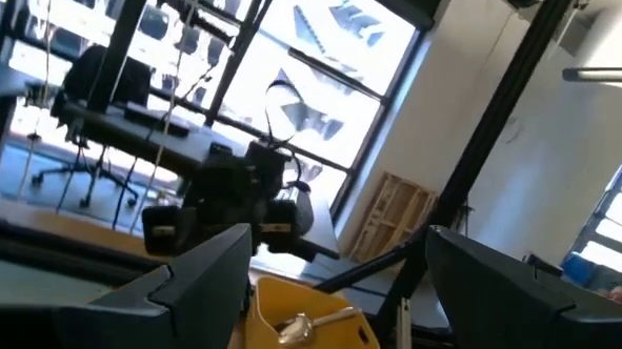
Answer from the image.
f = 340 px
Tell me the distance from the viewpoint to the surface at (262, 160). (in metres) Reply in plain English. Around 0.47 meters.
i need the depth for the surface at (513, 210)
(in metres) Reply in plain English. Approximately 3.21 meters.
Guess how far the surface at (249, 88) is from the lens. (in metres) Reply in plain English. Depth: 3.23 meters.
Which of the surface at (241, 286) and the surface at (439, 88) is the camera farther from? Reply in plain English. The farther one is the surface at (439, 88).
